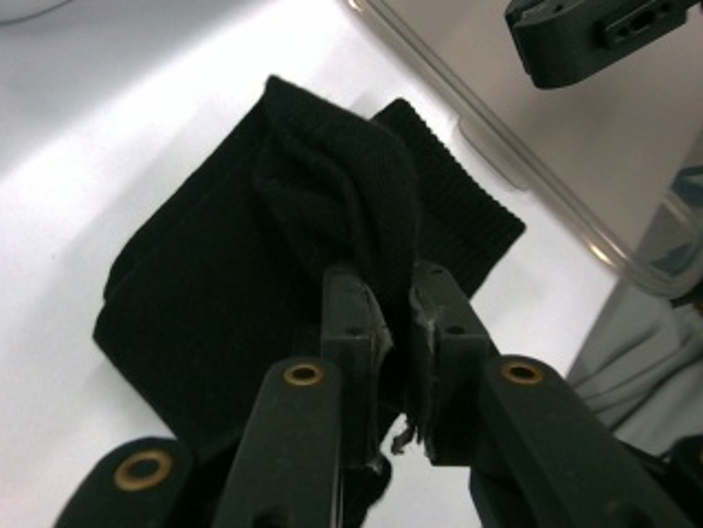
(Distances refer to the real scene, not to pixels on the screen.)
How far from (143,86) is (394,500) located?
16.7 centimetres

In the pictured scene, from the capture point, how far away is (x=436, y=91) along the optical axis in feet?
0.67

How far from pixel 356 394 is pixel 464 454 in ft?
0.07

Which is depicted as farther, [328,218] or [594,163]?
[594,163]

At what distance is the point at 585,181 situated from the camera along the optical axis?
0.730 ft

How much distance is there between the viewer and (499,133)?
0.691ft

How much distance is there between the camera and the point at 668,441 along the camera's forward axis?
28.7 centimetres

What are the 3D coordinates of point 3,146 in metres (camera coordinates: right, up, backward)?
(-0.106, 0.036, -0.143)

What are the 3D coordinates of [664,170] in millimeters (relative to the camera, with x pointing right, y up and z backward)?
(160, 48, -244)

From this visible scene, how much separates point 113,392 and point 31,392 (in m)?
0.02

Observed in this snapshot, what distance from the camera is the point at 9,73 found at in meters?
0.15

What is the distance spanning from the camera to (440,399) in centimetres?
7.5

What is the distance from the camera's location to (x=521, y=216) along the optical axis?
0.687 feet

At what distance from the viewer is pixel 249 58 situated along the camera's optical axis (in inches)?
6.97

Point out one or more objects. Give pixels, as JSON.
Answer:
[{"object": "black cloth", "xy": [319, 240]}]

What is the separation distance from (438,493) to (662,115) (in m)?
0.22

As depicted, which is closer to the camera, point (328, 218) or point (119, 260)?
point (328, 218)

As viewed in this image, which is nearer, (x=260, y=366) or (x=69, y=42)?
(x=260, y=366)
